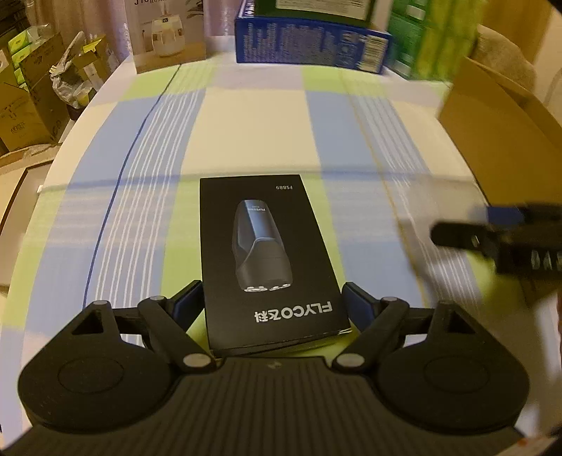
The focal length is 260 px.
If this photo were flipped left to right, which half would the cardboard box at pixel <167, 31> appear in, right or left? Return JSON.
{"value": "right"}
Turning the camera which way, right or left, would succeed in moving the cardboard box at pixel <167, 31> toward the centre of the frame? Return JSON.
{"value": "left"}
